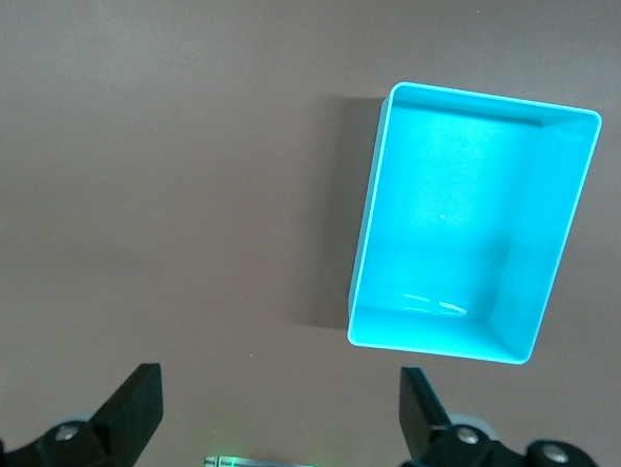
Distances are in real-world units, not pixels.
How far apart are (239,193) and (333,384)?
33.5cm

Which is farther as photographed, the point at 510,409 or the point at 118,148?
the point at 510,409

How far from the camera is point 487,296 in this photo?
609 mm

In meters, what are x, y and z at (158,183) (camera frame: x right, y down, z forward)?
(-0.211, -0.069, 0.562)

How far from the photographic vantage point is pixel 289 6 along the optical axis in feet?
1.659

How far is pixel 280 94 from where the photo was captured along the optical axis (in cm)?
53.3

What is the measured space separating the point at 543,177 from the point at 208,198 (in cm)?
45.1

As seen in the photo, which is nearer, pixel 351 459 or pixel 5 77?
pixel 5 77

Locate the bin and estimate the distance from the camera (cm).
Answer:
[365, 238], 49.8 cm

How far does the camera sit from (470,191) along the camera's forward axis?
56.9cm

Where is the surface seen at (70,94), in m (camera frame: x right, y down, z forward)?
(-0.316, -0.184, 0.530)

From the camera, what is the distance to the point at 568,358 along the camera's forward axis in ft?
2.093

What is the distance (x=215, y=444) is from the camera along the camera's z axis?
67.4cm

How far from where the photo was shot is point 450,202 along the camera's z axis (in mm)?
573

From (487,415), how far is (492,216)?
337 mm

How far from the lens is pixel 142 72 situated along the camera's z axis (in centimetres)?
52.4

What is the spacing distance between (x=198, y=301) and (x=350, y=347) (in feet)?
0.795

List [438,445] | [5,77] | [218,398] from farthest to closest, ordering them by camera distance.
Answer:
[218,398]
[5,77]
[438,445]
